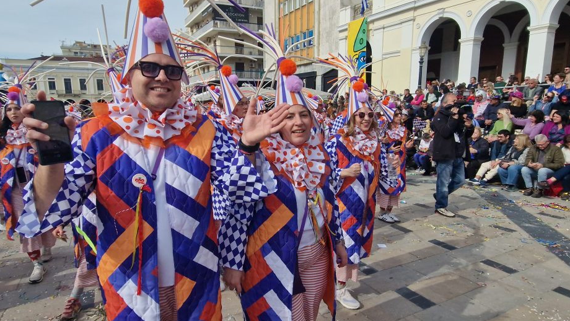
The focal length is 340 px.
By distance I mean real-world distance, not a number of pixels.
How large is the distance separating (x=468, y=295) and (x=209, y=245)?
2.98 metres

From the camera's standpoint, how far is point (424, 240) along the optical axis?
4.87 m

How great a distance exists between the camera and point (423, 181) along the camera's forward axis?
349 inches

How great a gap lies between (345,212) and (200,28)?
1684 inches

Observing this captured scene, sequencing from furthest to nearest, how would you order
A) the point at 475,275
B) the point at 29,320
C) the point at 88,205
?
the point at 475,275
the point at 29,320
the point at 88,205

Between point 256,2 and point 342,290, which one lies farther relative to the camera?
point 256,2

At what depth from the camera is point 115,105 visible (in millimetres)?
1466

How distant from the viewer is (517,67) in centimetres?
1614

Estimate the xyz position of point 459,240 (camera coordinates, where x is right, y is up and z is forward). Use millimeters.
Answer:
(2489, -1135, 4888)

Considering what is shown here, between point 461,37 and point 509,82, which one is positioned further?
point 461,37

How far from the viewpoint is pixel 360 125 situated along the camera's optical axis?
11.8 feet

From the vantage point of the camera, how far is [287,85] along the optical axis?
87.3 inches

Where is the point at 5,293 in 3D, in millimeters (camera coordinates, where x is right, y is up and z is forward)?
(-3023, -1435, 3575)

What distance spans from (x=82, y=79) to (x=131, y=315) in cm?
4469

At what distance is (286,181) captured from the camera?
202 cm

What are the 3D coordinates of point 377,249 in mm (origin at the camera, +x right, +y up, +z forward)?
(1230, -1190, 4558)

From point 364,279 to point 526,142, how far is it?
6695mm

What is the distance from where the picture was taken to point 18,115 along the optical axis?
3.57m

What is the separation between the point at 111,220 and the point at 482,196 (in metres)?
7.72

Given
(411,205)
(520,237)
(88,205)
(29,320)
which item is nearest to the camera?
(88,205)

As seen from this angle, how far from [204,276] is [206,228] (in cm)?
22

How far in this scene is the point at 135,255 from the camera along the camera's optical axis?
57.3 inches

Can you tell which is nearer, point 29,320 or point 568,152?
point 29,320
